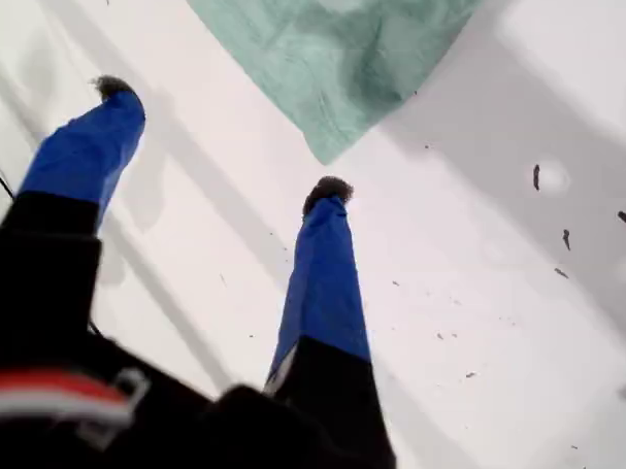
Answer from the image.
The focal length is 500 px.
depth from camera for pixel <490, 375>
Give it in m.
0.259m
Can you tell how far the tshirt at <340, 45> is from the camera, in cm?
23.3cm
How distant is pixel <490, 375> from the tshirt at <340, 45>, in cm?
17.8cm
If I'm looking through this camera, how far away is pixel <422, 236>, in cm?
25.1cm
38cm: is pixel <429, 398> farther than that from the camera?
no
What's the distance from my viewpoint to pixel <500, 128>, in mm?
204mm
